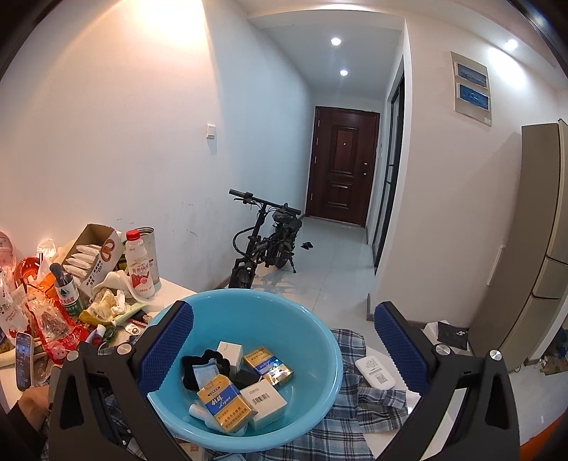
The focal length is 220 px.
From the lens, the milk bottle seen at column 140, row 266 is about 47 centimeters away.
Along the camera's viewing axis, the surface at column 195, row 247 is 138 centimeters out.
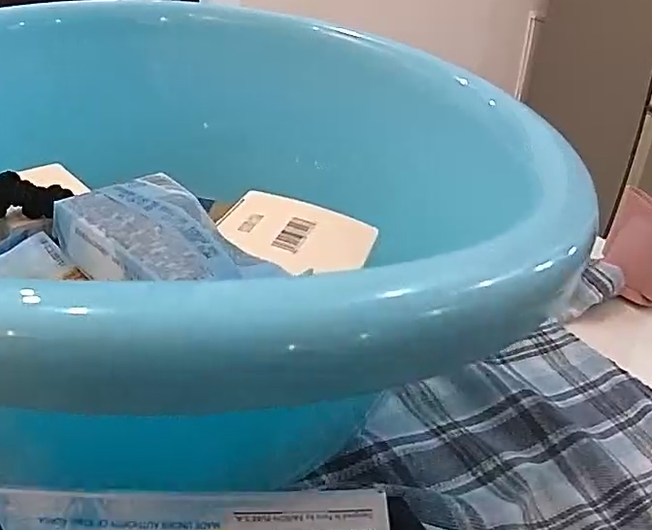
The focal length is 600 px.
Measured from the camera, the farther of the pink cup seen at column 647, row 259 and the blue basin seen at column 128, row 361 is the pink cup.
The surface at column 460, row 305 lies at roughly 9 centimeters from the camera.
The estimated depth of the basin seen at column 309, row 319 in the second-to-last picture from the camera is 35 centimeters.
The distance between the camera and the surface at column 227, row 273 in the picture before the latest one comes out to 186 centimeters.
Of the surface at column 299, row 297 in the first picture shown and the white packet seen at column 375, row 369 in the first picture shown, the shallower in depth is the white packet seen at column 375, row 369 in the first picture shown.
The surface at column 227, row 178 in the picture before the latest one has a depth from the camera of 157 centimeters.
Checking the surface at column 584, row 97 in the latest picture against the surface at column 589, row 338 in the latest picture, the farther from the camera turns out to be the surface at column 584, row 97 in the latest picture.
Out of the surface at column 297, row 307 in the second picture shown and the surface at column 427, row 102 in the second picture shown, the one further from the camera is the surface at column 427, row 102 in the second picture shown.
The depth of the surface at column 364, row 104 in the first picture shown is 312 centimeters.
